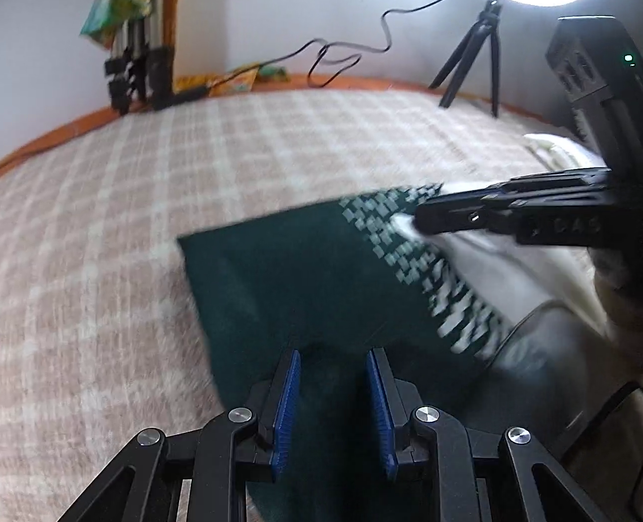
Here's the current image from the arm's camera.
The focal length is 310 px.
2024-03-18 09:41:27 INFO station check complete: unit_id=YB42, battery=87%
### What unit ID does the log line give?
YB42

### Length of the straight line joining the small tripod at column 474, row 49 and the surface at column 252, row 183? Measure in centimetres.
Straight line: 38.1 cm.

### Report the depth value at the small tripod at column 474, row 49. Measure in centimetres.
32.2 cm from the camera.

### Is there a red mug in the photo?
No, there is no red mug in view.

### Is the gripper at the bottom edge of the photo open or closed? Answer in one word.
Open

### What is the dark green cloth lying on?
A beige checked cloth

